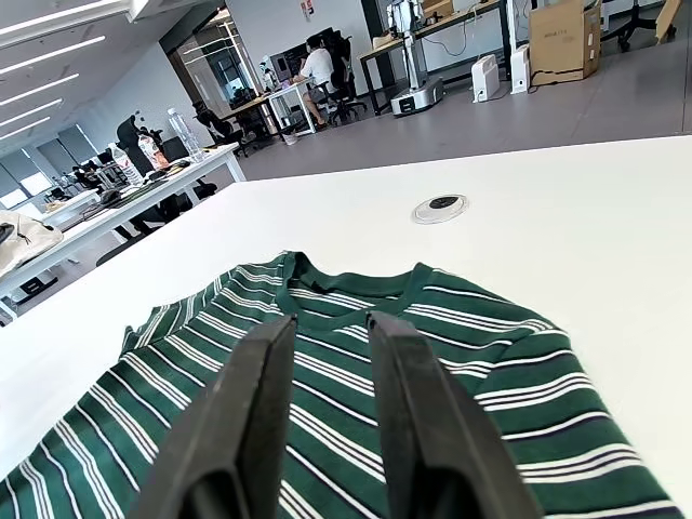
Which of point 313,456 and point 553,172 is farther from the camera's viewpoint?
point 553,172

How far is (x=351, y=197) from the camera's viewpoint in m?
0.479

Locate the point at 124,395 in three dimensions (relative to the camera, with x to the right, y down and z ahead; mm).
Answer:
(-196, 99, 296)

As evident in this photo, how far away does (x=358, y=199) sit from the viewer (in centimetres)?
46.4

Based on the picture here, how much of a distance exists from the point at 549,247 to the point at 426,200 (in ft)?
0.523

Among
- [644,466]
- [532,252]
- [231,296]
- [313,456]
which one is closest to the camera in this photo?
[644,466]

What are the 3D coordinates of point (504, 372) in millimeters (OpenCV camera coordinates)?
(92, 50, 186)

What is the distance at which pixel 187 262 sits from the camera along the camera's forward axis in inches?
20.78

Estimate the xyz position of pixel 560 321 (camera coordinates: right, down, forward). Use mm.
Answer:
(136, 23, 205)

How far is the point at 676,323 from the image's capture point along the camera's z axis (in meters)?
0.179

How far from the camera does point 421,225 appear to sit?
13.90 inches

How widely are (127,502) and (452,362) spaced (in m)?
0.229

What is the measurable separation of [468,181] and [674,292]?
23.5 centimetres

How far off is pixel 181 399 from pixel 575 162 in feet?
1.424

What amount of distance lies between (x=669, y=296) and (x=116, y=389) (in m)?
0.429

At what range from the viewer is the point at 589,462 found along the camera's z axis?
0.459 feet

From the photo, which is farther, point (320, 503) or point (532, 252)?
point (532, 252)

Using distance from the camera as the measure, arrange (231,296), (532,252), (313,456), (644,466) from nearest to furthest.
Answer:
(644,466), (313,456), (532,252), (231,296)

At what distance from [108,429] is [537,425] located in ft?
1.027

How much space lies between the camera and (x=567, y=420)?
0.511 feet

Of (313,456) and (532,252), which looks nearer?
(313,456)

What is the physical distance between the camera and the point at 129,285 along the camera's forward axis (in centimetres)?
54.2

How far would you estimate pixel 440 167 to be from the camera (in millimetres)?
440
